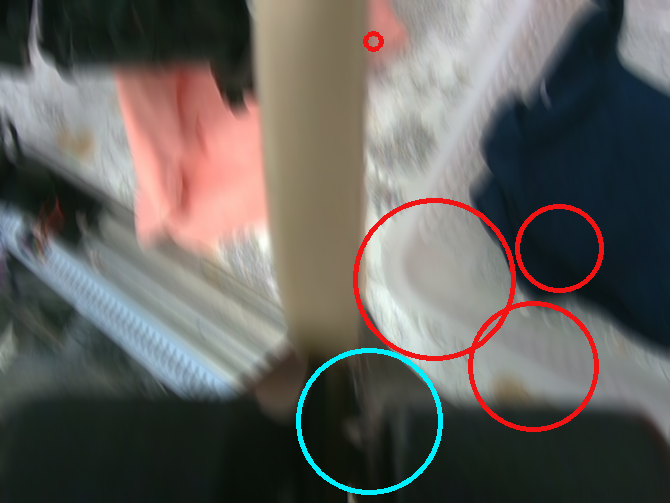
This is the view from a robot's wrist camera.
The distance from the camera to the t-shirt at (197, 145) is 46 cm.
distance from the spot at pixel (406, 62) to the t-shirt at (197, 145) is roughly 23 cm
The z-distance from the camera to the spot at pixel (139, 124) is 41 cm.
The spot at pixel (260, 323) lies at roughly 44 cm from the camera.
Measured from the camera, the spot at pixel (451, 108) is 42 cm away.
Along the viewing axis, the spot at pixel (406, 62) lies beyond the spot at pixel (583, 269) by 12 cm.
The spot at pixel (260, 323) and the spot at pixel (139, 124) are 22 cm apart.
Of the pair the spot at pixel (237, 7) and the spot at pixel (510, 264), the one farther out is the spot at pixel (510, 264).
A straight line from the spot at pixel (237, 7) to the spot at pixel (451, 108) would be 21 cm long.
